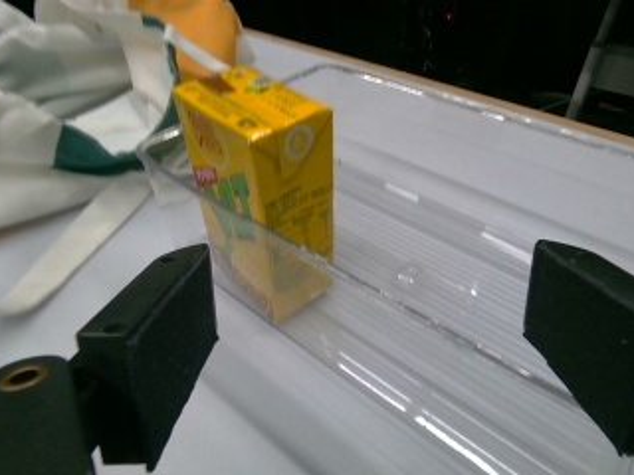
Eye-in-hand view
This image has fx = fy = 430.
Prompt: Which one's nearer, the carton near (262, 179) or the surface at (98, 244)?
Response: carton near (262, 179)

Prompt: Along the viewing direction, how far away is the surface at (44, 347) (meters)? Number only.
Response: 0.230

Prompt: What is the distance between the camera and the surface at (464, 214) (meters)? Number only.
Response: 0.302

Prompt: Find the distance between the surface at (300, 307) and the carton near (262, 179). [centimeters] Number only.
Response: 6.6

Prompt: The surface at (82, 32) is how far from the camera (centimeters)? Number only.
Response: 39.1

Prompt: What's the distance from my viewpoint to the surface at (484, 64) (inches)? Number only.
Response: 72.2

